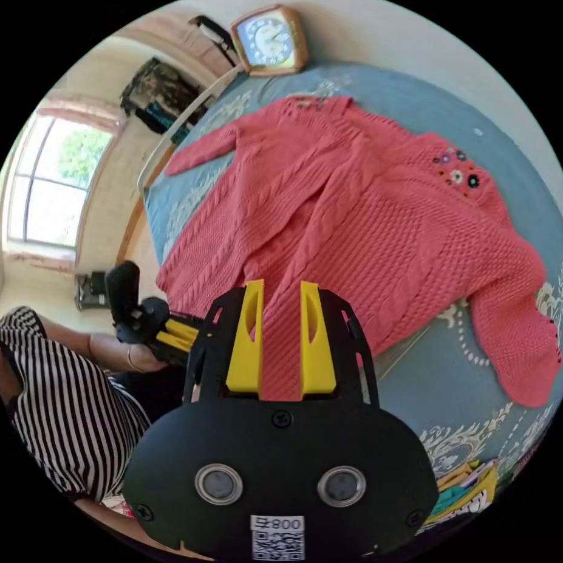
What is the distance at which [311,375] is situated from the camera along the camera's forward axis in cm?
6.2

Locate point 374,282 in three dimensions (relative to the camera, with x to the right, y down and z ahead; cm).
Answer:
(11.9, 0.0, 19.9)

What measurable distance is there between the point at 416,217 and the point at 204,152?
0.610 metres

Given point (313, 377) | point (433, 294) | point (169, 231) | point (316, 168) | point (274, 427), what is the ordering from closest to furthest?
point (274, 427) < point (313, 377) < point (433, 294) < point (316, 168) < point (169, 231)

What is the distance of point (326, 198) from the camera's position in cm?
23.0

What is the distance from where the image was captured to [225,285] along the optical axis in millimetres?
321

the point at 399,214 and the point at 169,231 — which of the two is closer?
the point at 399,214

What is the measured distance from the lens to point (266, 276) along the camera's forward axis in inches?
10.84

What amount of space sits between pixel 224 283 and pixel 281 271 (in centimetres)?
12.6

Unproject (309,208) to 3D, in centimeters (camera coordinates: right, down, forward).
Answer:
(4.5, -11.9, 26.0)

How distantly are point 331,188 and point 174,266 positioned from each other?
42.5cm

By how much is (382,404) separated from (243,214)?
408mm

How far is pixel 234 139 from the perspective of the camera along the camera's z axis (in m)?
0.363

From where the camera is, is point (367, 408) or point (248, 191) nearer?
point (367, 408)

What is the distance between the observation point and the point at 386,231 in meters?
0.200

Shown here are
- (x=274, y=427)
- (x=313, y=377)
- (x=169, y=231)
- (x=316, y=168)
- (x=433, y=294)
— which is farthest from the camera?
(x=169, y=231)

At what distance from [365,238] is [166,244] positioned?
0.572 meters

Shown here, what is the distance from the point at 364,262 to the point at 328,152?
216mm

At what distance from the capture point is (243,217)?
0.303 metres

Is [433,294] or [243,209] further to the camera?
[243,209]

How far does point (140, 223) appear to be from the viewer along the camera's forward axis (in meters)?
2.295

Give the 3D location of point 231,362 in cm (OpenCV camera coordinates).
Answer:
(-2.1, 3.4, 6.6)

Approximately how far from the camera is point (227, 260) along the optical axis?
0.327 metres
